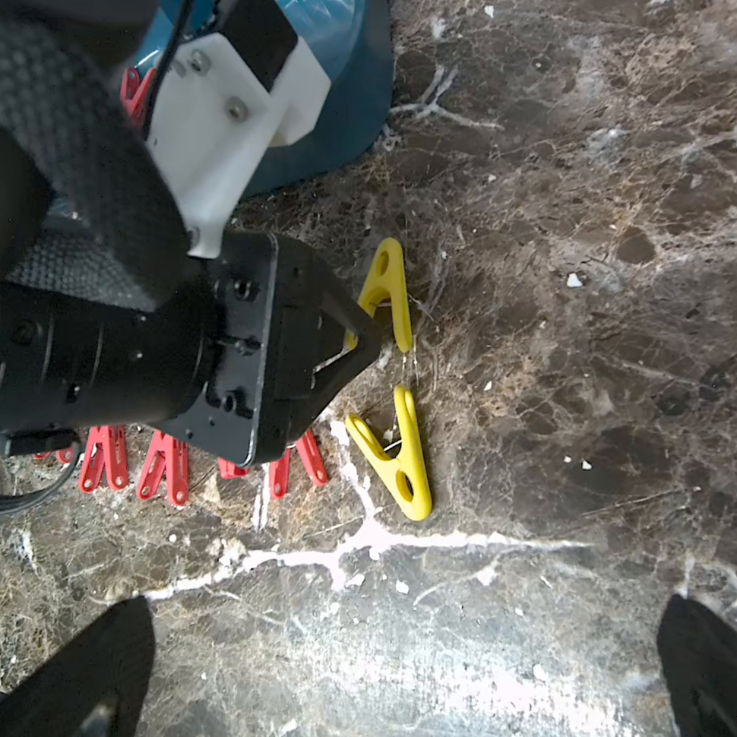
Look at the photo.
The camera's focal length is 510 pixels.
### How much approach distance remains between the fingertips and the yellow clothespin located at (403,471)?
About 12.6 cm

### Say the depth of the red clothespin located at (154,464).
About 30.6 cm

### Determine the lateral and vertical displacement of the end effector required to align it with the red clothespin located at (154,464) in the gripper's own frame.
Left 15.0 cm, down 11.7 cm

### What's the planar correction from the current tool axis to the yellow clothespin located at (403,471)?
Left 0.1 cm, down 7.7 cm

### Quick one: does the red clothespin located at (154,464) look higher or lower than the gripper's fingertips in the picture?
Higher

